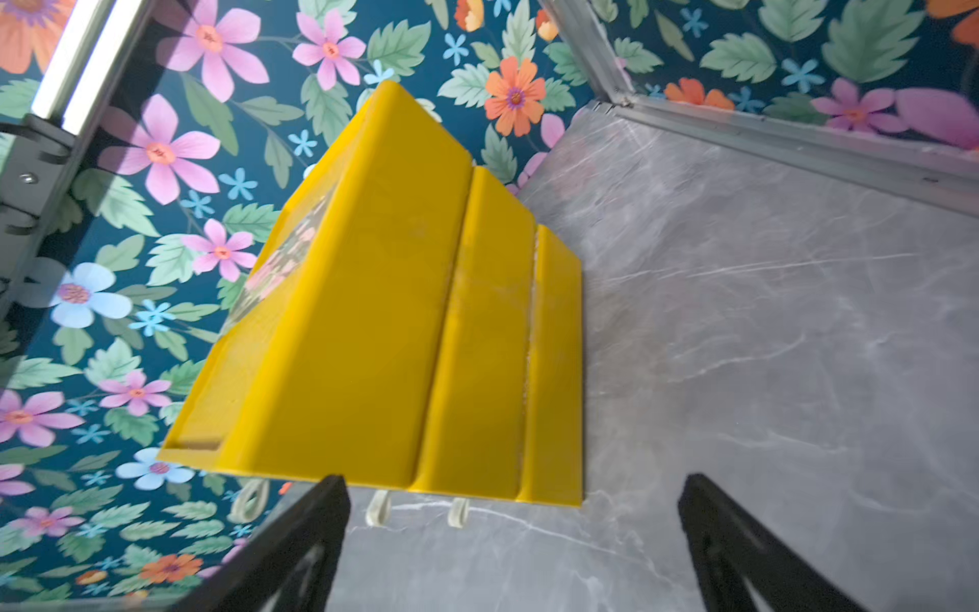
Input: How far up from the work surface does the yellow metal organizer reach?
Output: About 23 cm.
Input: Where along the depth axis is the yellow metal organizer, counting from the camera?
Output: About 17 cm.
